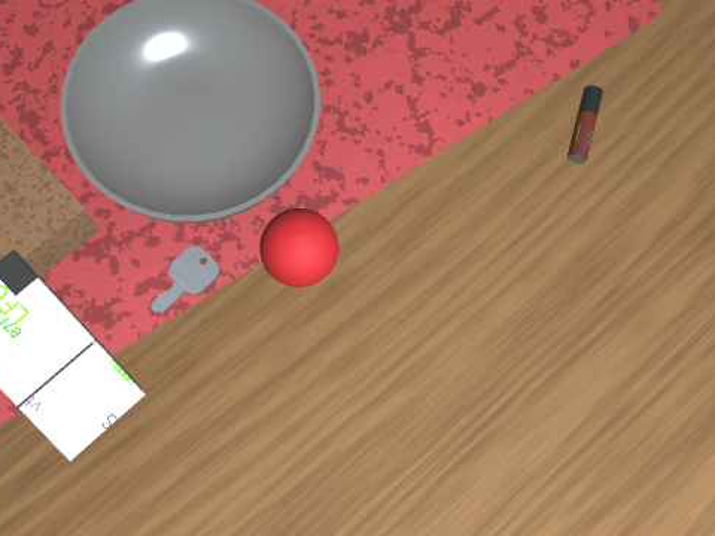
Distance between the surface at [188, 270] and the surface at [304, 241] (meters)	0.070
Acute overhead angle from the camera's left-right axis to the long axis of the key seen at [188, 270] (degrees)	48
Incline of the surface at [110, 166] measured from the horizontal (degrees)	43
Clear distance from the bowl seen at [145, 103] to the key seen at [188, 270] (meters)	0.017
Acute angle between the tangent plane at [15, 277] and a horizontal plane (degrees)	22
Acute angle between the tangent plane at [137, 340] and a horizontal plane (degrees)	2
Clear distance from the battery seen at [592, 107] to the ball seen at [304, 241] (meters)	0.138
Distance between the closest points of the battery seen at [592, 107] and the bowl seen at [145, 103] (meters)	0.139
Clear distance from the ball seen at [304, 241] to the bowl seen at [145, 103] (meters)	0.010
